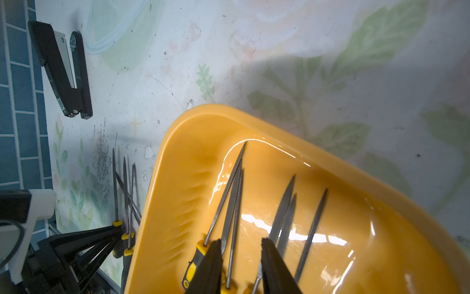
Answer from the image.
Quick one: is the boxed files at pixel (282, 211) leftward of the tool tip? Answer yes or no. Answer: no
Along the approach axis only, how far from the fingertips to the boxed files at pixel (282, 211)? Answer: roughly 43 millimeters
